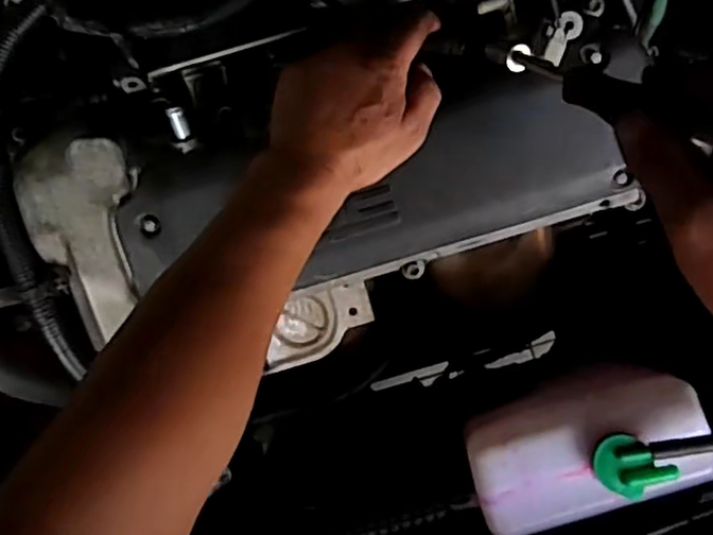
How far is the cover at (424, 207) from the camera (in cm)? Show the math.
Edge pixels: (123, 253), (611, 132)
Actual size ~ 36.5 cm
Size in the image = sqrt((611 - 123)**2 + (253 - 132)**2) = 503 px
Focal length ~ 700 px
Distance from the camera = focal length * actual size / size in the image = 700 * 36.5 / 503 = 50.8 cm
